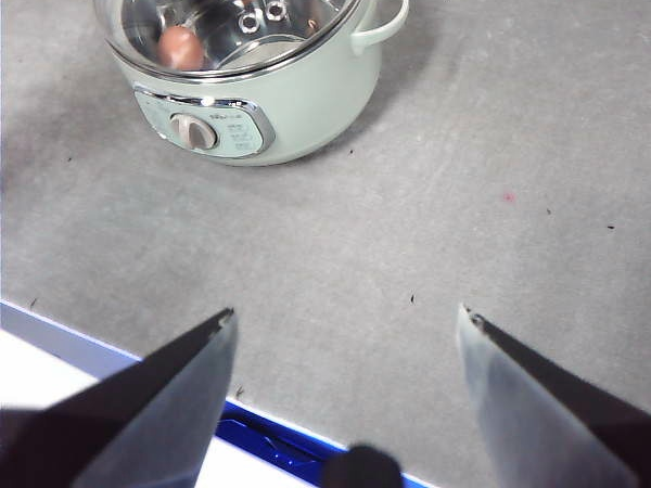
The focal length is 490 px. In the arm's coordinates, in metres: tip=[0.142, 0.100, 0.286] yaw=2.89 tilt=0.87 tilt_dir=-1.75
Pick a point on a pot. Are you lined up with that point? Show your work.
Pot: pixel (284, 98)
Where the gripper would land if lowered straight down: (383, 431)
Error right in the image: about -0.071 m
Error up in the image: about 0.238 m
Image right, in the arm's axes = (cos(yaw), sin(yaw)) = (cos(2.89), sin(2.89)) = (-0.969, 0.249)
Image up, in the arm's axes = (-sin(yaw), cos(yaw)) = (-0.249, -0.969)
Move = error right * image right + error up * image up = -0.071 * (-0.969, 0.249) + 0.238 * (-0.249, -0.969) = (0.010, -0.248) m
Goal = tip + move = (0.142, 0.100) + (0.010, -0.248) = (0.152, -0.148) m
Distance to move = sqrt(0.010^2 + (-0.248)^2) = 0.248 m
Lined up (within 0.02 m)? 0.248 >= 0.02, so no
